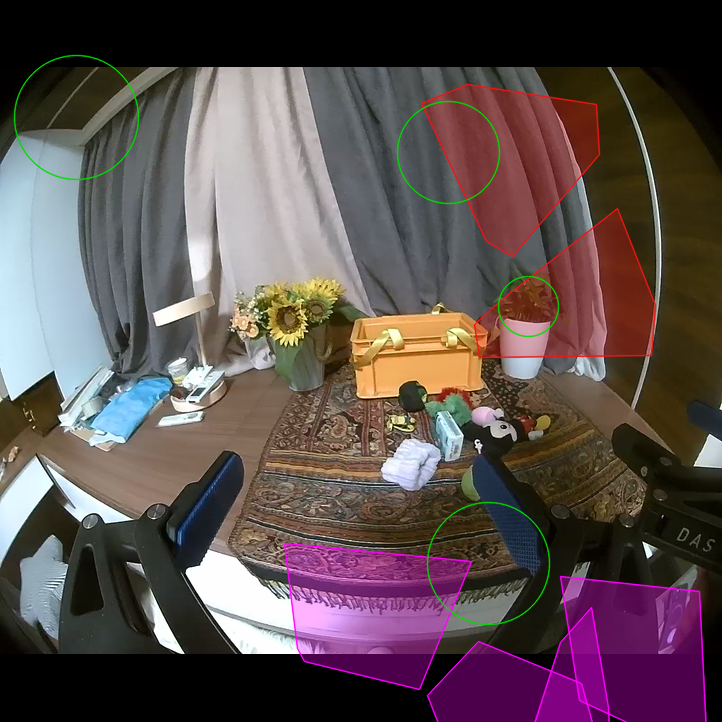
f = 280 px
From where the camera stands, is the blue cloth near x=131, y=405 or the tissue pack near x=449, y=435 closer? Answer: tissue pack
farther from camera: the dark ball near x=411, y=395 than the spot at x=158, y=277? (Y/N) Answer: N
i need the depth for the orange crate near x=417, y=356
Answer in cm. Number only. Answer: 57.6
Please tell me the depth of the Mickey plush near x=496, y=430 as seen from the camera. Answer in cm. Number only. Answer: 39.6
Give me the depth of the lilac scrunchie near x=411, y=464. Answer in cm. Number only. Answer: 35.9
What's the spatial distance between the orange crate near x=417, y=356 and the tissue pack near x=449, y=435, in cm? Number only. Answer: 21.7
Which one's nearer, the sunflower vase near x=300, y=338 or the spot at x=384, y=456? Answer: spot at x=384, y=456
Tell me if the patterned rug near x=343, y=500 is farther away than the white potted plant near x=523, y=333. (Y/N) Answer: N
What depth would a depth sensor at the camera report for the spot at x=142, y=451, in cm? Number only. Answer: 50.1
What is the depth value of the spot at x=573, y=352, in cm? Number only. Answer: 57.6
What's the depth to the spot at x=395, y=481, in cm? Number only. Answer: 37.2
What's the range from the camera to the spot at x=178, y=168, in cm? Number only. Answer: 55.9
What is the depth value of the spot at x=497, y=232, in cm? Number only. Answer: 60.5
